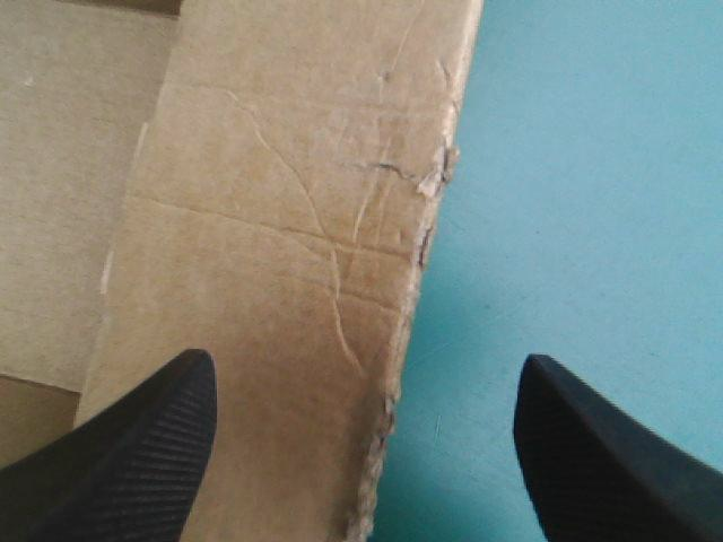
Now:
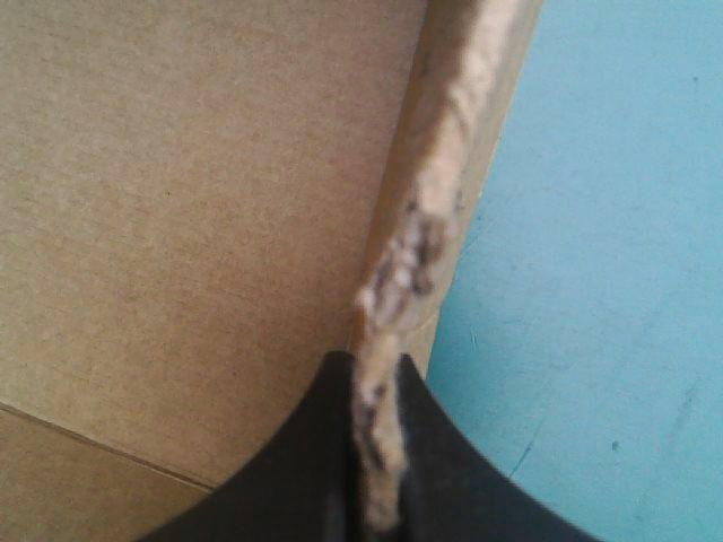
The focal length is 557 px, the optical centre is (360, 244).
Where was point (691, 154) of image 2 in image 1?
[700, 297]
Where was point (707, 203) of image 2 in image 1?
[697, 353]
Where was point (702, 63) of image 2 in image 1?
out of view
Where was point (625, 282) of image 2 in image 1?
hidden
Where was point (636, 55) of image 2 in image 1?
[681, 176]
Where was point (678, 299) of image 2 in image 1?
hidden
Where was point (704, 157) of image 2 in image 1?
[711, 305]
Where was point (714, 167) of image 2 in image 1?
[717, 319]
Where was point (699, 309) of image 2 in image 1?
hidden
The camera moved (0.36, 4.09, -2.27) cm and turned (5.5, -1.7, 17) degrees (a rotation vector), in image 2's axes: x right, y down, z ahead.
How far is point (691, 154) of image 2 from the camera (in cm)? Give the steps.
Match in image 1: (700, 297)
Lens distortion: small
With the camera's turn undone = (700, 297) rotated by (-5.5, 1.7, -17) degrees = (733, 245)
Disparity in y = 245 - 154 = 91 px
Pixels from centre = 245 - 244 = 1 px
Depth = (focal length · move down - pixels from centre · move ahead) / disparity = (557 · 4.09 - 1 · (-2.27)) / 91 = (2278.13 - (-2.27)) / 91 = 2280.4 / 91 = 25.1 cm
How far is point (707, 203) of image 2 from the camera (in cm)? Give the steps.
Match in image 1: (697, 353)
Lens distortion: small
With the camera's turn undone = (697, 353) rotated by (-5.5, 1.7, -17) degrees = (751, 301)
Disparity in y = 301 - 203 = 98 px
Pixels from centre = 301 - 244 = 57 px
Depth = (focal length · move down - pixels from centre · move ahead) / disparity = (557 · 4.09 - 57 · (-2.27)) / 98 = (2278.13 - (-129.39)) / 98 = 2407.52 / 98 = 24.6 cm
